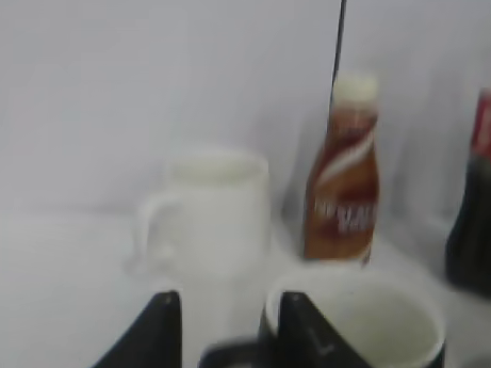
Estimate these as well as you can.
Along the approach axis, how far is the black cup at pixel x=390, y=326 ahead of the jaws?
=> about 4.8 inches
State the lateral offset of the black cup at pixel x=390, y=326 with respect to the gripper tips.
=> right by 3.2 inches
